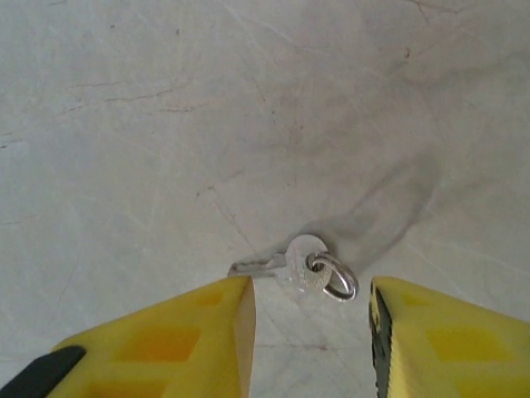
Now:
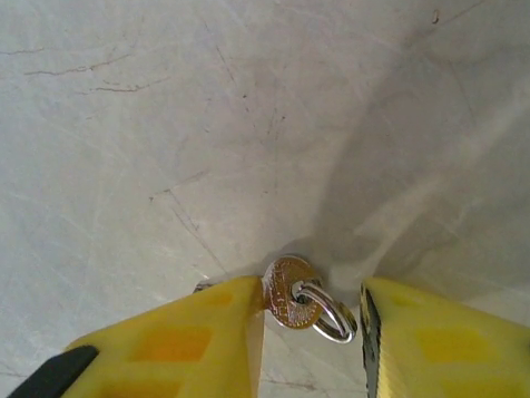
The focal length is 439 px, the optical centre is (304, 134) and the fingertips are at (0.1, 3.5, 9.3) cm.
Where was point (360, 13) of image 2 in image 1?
[355, 52]
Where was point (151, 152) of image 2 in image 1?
[200, 157]
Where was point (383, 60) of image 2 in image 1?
[372, 84]
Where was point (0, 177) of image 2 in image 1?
[76, 183]
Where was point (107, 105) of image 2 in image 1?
[167, 122]
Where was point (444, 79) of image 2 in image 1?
[415, 96]
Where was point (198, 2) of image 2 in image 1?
[240, 46]
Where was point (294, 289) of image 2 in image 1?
[309, 260]
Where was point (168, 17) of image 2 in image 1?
[217, 56]
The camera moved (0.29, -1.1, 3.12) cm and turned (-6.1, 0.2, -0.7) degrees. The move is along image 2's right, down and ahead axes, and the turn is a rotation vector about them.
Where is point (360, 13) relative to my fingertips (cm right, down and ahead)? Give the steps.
Same point in image 1: (355, 52)
Lens distortion: small
Corrected for the turn = (355, 52) rotated by (6.1, -0.2, 0.7) degrees = (356, 3)
Disparity in y = 3 - 13 = -10 px
Pixels from centre = 3 - 134 = -131 px
Depth = (focal length × move down - pixels from centre × move ahead) / disparity = (439 × (-1.1) - (-131) × 3.12) / (-10) = (-482.9 - (-408.72)) / (-10) = -74.18 / (-10) = 7.4 cm
Right of the camera = (x - centre x) × depth / focal length = (360 - 304) × 7.4 / 439 = 0.9 cm
Down from the camera = (y - centre y) × depth / focal length = (13 - 134) × 7.4 / 439 = -2.0 cm
Offset = (right, down, depth) - fingertips = (0.9, -2.0, 7.4) - (0.1, 3.5, 9.3) = (0.8, -5.5, -1.9) cm
Is that point where the fingertips would close? no
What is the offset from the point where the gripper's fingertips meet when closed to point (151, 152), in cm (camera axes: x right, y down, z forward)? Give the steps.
Same point in image 1: (200, 157)
Lens distortion: small
Corrected for the turn = (200, 157) rotated by (6.1, -0.2, 0.7) degrees = (198, 109)
Disparity in x = 198 - 151 = 47 px
Pixels from centre = 198 - 304 = -106 px
Depth = (focal length × move right - pixels from centre × move ahead) / disparity = (439 × 0.29 - (-106) × 3.12) / 47 = (127.31 - (-330.72)) / 47 = 458.03 / 47 = 9.7 cm
Right of the camera = (x - centre x) × depth / focal length = (151 - 304) × 9.7 / 439 = -3.4 cm
Down from the camera = (y - centre y) × depth / focal length = (152 - 134) × 9.7 / 439 = 0.4 cm
Offset = (right, down, depth) - fingertips = (-3.4, 0.4, 9.7) - (0.1, 3.5, 9.3) = (-3.5, -3.1, 0.4) cm
Is that point where the fingertips would close? no
